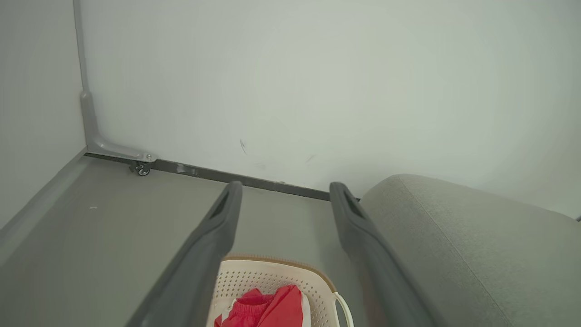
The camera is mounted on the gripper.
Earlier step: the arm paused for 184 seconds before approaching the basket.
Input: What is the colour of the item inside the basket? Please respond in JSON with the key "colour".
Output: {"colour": "red"}
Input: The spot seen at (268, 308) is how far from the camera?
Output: 45 centimetres
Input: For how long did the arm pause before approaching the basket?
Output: 184 seconds
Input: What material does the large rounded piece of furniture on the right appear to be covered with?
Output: Woven fabric
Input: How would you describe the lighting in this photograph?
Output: Soft and fairly even
